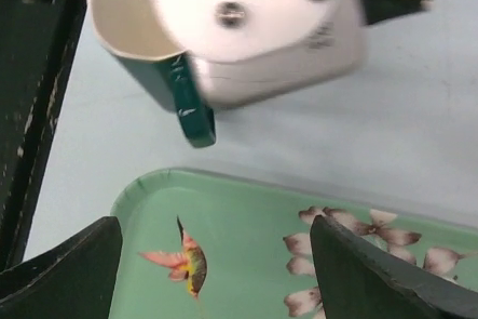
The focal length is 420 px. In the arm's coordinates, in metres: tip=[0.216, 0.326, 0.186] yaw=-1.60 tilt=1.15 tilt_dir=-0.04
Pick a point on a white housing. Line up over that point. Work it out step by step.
White housing: pixel (257, 14)
Going straight down, the gripper lands at: (212, 261)
Error right in the picture ~ 0.008 m
Error up in the picture ~ 0.035 m
Picture right, in the arm's axes = (cos(yaw), sin(yaw)) = (cos(-1.60), sin(-1.60)) = (-0.029, -1.000)
Picture up, in the arm's axes = (-sin(yaw), cos(yaw)) = (1.000, -0.029)
Move = error right * picture right + error up * picture up = 0.008 * (-0.029, -1.000) + 0.035 * (1.000, -0.029) = (0.035, -0.009) m
New position = tip + move = (0.216, 0.326) + (0.035, -0.009) = (0.251, 0.317) m
Distance to move = sqrt(0.035**2 + (-0.009)**2) = 0.036 m
Lined up already (within 0.02 m)? 0.036 >= 0.02, so no
